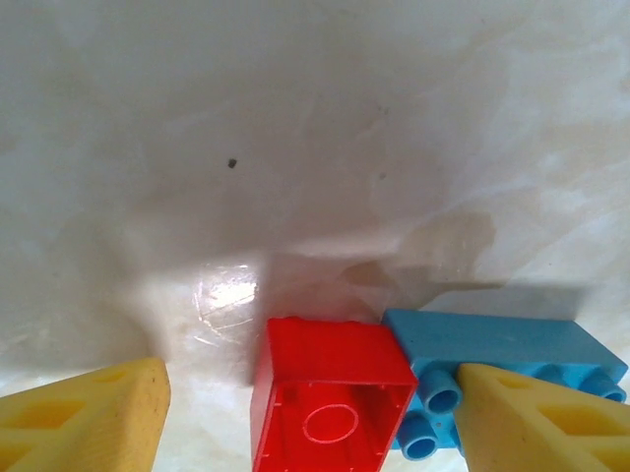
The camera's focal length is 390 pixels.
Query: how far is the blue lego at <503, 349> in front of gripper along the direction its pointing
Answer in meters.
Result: roughly 0.007 m
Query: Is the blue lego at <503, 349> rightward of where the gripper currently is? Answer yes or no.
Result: yes
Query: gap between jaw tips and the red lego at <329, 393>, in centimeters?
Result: roughly 0.8 cm
